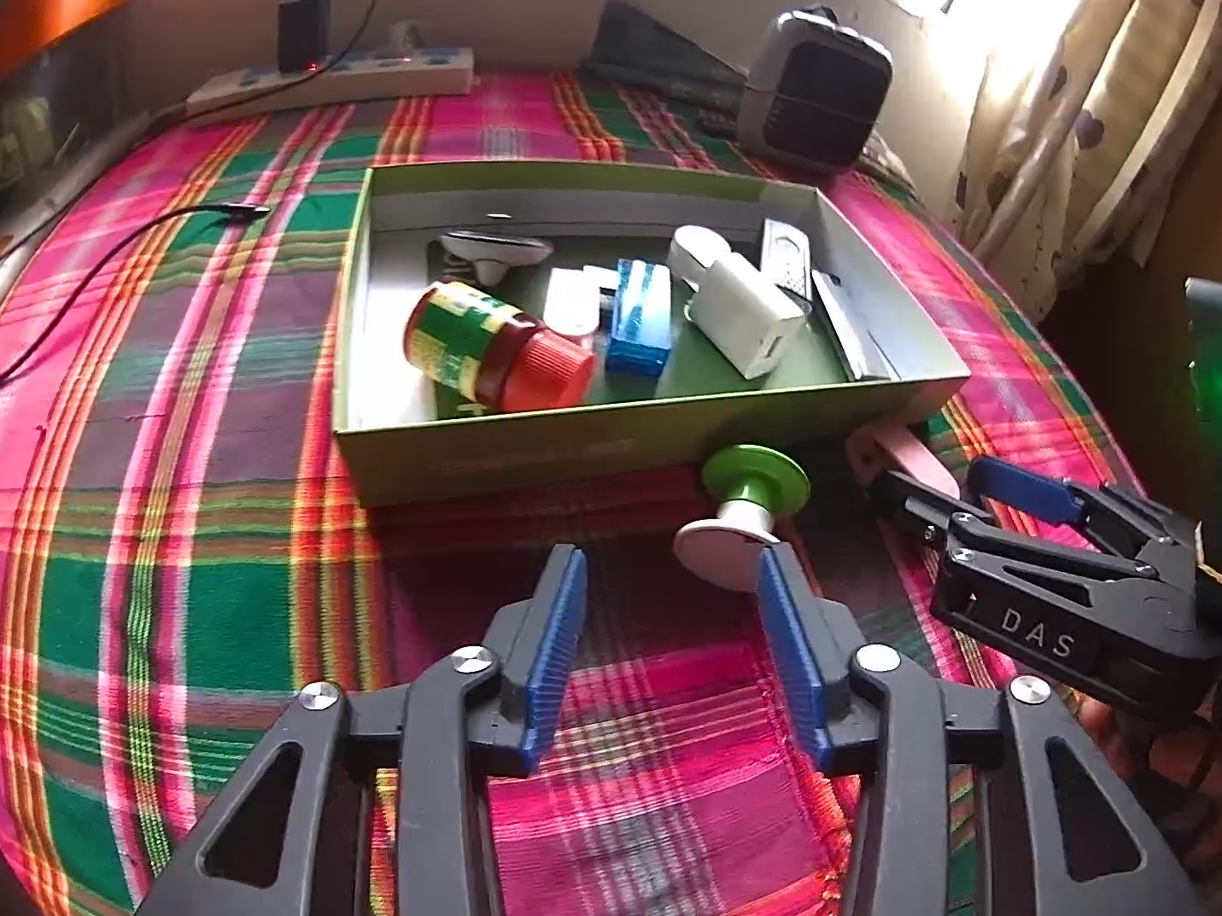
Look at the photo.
Would the robot find the blue case at [638, 337] narrow enough for its fingers, which open to 1 cm?
Answer:
no
With fingers that open to 9 cm, is the white charger at [747, 317] too wide for the gripper to close around it?
Answer:
no
